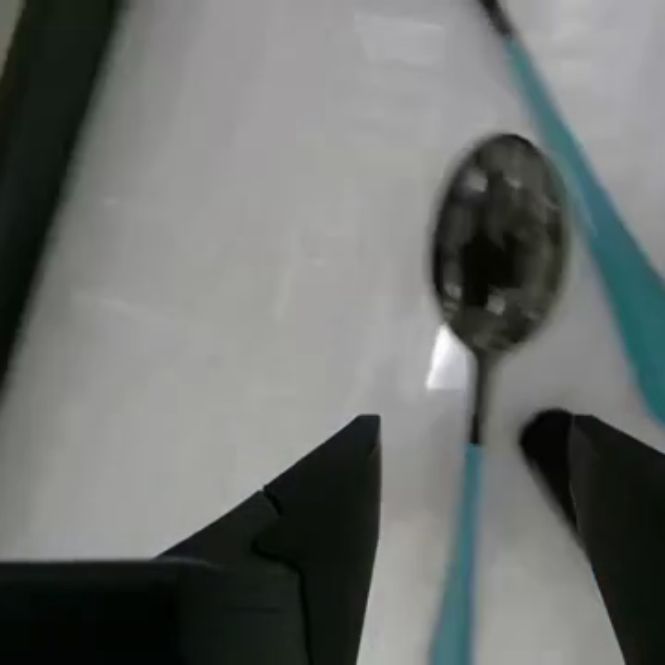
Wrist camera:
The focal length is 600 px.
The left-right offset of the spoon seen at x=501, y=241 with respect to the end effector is 10 mm to the right.
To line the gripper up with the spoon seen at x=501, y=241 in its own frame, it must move 26 mm up.
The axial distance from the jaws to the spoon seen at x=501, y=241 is 56 mm.
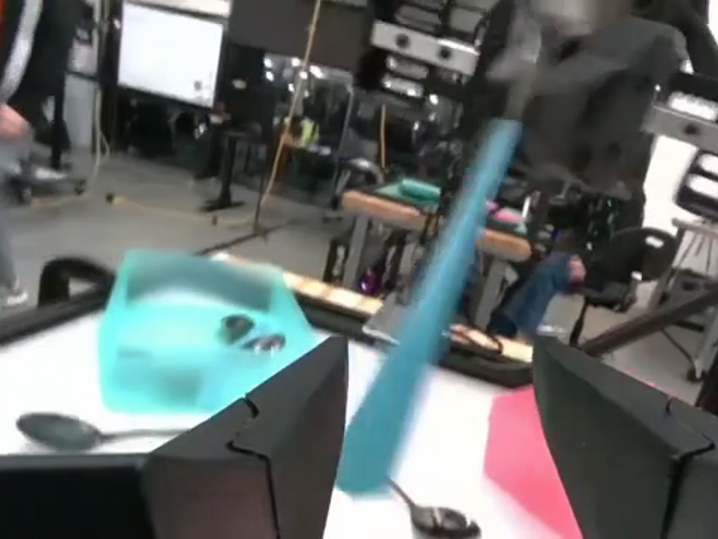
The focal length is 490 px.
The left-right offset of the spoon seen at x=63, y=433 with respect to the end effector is 250 mm to the left.
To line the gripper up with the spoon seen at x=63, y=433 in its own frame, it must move 170 mm down.
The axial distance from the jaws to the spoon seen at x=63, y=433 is 188 mm.
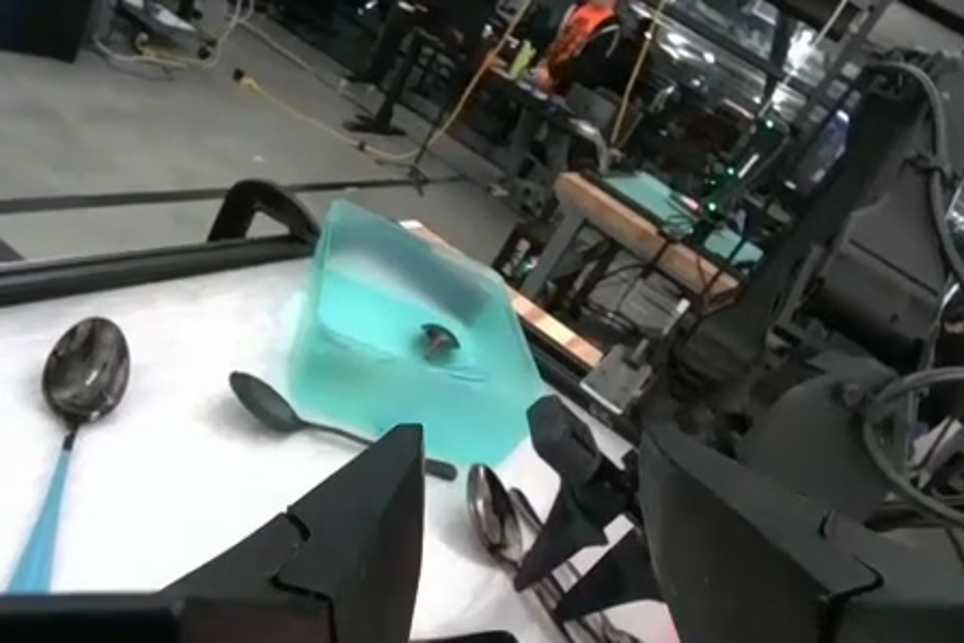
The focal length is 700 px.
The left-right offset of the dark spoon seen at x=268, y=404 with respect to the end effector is 135 mm to the left.
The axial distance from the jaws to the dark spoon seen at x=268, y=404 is 296 mm.
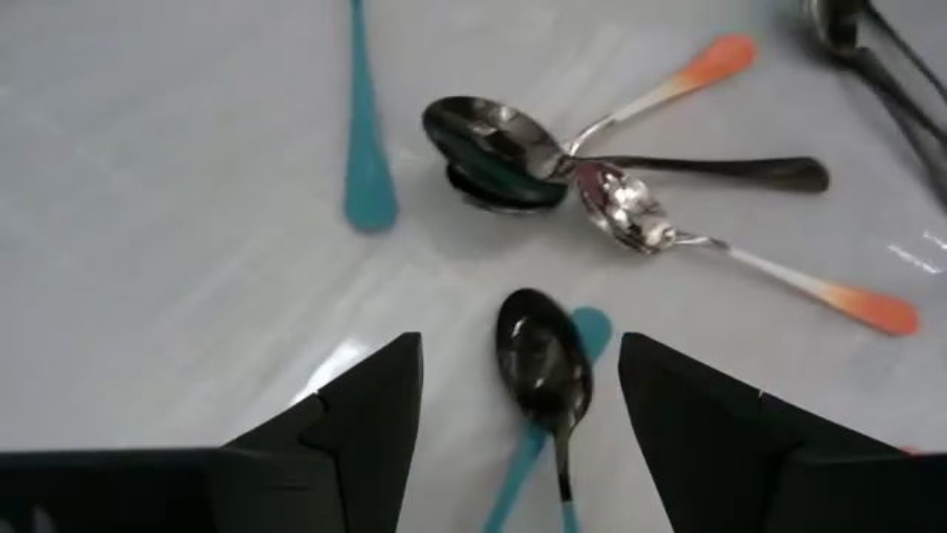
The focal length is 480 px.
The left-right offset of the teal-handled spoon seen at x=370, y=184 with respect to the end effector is 51 mm to the left.
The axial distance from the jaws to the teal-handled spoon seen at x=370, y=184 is 86 mm.
